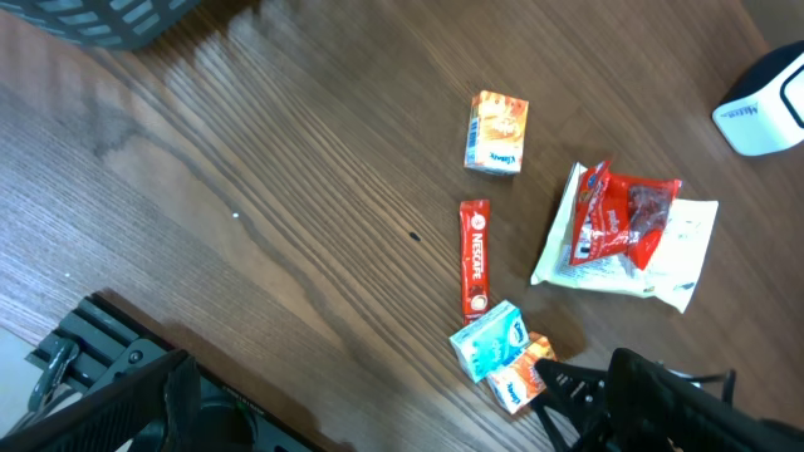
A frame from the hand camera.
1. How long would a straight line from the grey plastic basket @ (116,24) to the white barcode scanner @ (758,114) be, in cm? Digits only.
64.4
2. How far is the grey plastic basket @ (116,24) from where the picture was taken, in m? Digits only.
0.268
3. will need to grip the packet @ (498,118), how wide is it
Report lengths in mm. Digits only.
54
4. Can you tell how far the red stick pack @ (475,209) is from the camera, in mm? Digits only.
414
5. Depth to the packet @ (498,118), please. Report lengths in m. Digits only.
0.398
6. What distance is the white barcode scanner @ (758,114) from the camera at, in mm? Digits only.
475
